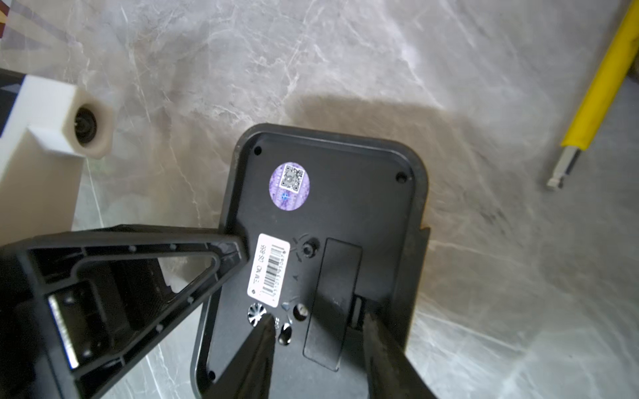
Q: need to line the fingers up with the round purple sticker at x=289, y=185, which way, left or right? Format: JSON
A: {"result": "left"}
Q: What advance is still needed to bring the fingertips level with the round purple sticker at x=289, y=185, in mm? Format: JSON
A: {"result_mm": 46}
